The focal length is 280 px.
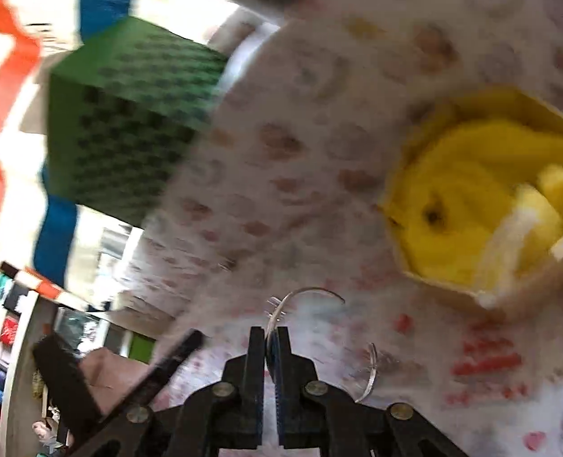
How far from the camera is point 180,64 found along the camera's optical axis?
0.195m

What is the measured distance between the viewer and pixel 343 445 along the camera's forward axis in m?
0.049

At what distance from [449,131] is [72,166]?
0.311 m

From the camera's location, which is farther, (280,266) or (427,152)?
(280,266)

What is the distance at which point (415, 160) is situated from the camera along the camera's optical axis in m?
0.162

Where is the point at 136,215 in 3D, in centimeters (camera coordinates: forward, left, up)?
(27.6, 16.0, 1.9)

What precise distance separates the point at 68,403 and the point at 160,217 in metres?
0.238

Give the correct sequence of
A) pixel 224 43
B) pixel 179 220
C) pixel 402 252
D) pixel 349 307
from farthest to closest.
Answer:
1. pixel 179 220
2. pixel 224 43
3. pixel 349 307
4. pixel 402 252

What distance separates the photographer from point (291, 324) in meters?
0.229

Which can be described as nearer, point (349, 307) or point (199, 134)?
point (349, 307)

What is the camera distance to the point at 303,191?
0.257 m

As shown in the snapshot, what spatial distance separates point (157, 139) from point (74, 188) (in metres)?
0.137

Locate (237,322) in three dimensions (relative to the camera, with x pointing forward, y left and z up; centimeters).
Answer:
(29.8, 5.1, -10.7)

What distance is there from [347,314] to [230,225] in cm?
18.1

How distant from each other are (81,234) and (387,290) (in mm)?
398

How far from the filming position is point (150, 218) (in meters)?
0.321

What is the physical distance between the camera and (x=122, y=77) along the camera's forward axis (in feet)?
0.502

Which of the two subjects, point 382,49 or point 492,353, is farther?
point 382,49

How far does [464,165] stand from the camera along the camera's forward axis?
138mm

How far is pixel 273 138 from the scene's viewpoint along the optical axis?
0.208 m

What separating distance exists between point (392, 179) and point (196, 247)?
11.21 inches

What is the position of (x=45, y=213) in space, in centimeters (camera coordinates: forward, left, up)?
(29.3, 34.3, 3.6)

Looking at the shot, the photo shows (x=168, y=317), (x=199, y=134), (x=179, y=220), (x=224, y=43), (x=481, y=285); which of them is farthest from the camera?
(x=168, y=317)
